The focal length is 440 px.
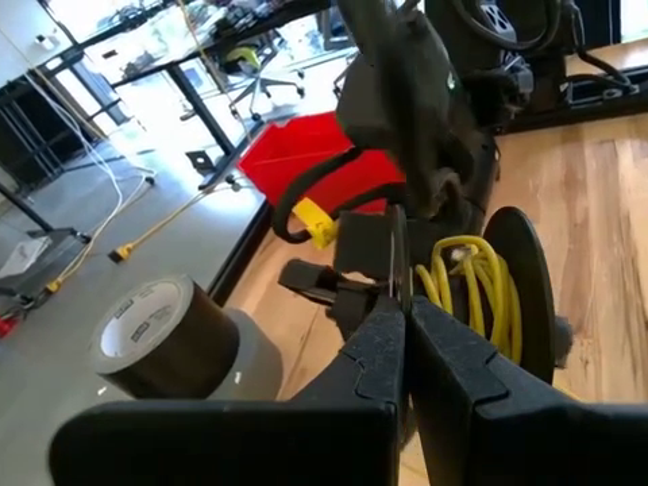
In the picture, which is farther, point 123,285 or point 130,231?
point 130,231

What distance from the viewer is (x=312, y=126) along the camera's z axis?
614 millimetres

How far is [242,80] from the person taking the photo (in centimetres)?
342.1

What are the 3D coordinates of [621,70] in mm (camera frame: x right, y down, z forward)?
(381, -220, 529)

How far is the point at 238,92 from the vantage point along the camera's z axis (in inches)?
133.64

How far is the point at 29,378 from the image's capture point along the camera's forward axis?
2.17 m

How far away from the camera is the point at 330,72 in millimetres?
3310

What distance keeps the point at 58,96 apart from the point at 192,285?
4.49 m

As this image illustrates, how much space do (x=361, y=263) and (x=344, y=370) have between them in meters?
0.16

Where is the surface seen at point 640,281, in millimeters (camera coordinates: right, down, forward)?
(262, 32, 339)

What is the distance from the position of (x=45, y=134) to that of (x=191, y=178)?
1.85 meters

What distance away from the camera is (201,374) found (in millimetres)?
383

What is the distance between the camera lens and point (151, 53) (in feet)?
8.38

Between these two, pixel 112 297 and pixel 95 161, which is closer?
pixel 112 297

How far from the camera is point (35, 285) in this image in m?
2.87

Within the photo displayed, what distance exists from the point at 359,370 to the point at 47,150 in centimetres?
487.9

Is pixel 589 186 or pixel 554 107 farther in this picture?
pixel 554 107
